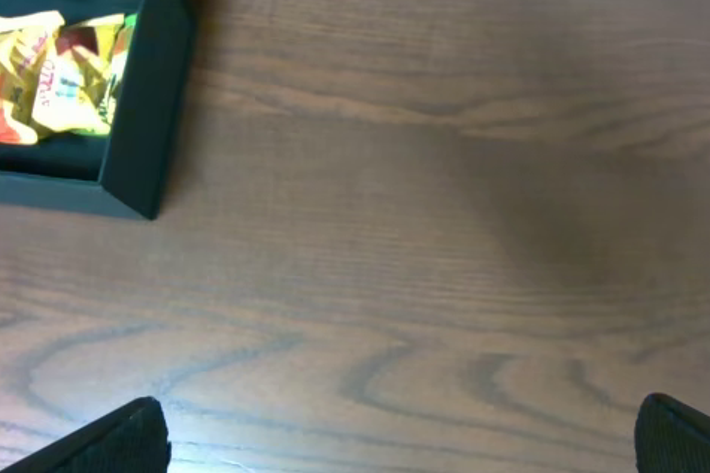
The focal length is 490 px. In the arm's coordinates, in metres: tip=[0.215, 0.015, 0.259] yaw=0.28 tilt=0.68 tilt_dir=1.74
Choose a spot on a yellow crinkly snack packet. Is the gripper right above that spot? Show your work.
Yellow crinkly snack packet: pixel (75, 72)
Spot straight below the gripper: (360, 393)
Error right in the image ≈ -0.214 m
Error up in the image ≈ 0.223 m
Image right, in the arm's axes = (cos(yaw), sin(yaw)) = (cos(0.28), sin(0.28)) = (0.961, 0.276)
Image up, in the arm's axes = (-sin(yaw), cos(yaw)) = (-0.276, 0.961)
Move = error right × image right + error up × image up = -0.214 × (0.961, 0.276) + 0.223 × (-0.276, 0.961) = (-0.267, 0.155) m
New position = tip + move = (0.215, 0.015) + (-0.267, 0.155) = (-0.052, 0.170) m
Distance to move = √((-0.267)² + 0.155²) = 0.309 m
Lined up (within 0.02 m)? 0.309 ≥ 0.02, so no
